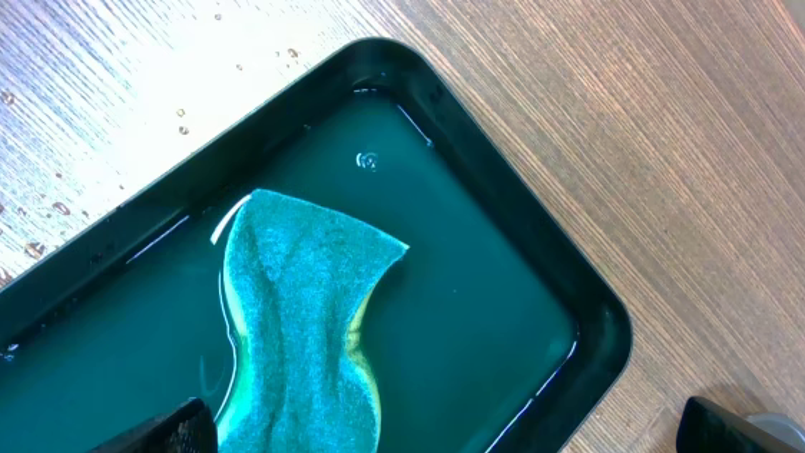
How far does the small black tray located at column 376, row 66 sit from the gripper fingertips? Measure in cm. 16.9 centimetres
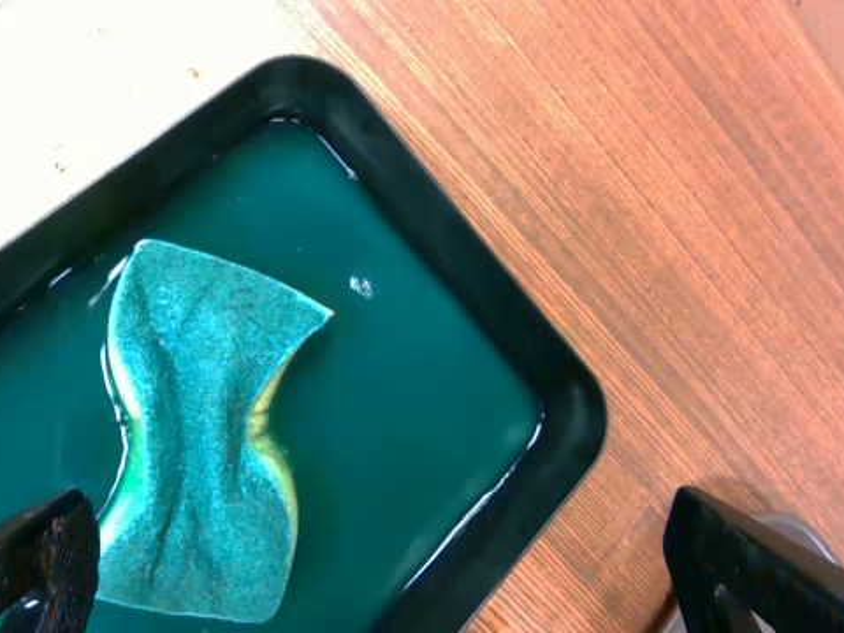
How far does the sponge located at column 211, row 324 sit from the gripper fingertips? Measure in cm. 10.6 centimetres
